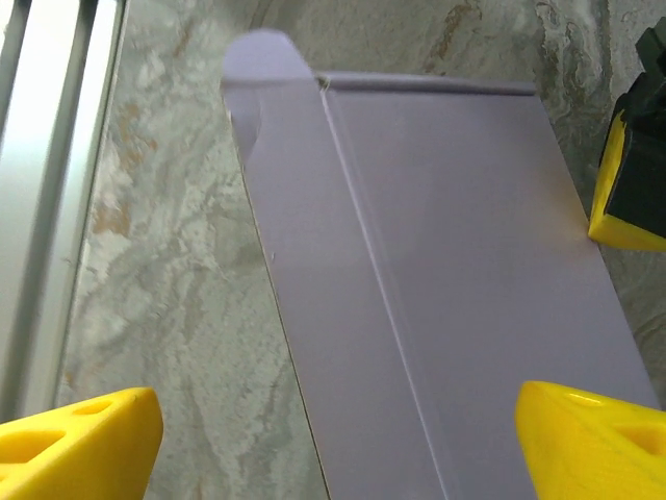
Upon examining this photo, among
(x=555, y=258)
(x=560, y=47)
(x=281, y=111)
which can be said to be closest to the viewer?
(x=281, y=111)

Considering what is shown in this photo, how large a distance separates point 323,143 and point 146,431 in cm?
11.2

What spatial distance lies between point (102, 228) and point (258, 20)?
0.489 ft

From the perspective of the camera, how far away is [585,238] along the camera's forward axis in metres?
0.20

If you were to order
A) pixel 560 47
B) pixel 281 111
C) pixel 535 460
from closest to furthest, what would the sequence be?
pixel 535 460 < pixel 281 111 < pixel 560 47

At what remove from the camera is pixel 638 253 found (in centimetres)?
26.9

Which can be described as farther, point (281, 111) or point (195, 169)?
point (195, 169)

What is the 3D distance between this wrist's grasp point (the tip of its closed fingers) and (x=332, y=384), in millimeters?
41

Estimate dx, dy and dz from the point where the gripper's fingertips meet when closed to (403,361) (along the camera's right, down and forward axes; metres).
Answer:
(0.024, 0.004, 0.052)

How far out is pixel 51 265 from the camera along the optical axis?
0.613 ft

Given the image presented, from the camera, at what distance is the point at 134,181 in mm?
203

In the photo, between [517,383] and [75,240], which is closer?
[517,383]

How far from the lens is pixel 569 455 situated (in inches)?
2.94

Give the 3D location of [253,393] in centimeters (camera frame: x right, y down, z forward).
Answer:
(-3.9, 6.9, 19.5)

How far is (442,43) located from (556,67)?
0.09 m

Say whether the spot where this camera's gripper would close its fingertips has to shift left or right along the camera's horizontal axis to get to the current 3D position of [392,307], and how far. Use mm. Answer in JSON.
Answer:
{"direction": "right", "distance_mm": 20}

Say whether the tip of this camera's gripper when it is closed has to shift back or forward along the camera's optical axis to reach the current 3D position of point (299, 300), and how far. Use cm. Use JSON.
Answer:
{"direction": "forward", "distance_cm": 4.3}

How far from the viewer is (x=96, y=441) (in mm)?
71

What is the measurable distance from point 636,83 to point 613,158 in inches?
1.41

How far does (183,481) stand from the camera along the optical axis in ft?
0.59

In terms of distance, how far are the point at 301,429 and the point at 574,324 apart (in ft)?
0.45

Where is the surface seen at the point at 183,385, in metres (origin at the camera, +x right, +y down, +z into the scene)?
(-0.070, 0.063, 0.189)

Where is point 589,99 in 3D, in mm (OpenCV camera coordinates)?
(183, -108, 288)

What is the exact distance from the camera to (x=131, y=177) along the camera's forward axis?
20.3 cm

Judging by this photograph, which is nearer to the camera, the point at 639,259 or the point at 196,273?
the point at 196,273

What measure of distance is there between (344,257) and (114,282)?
0.385 ft

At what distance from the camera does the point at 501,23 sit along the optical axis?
283 mm
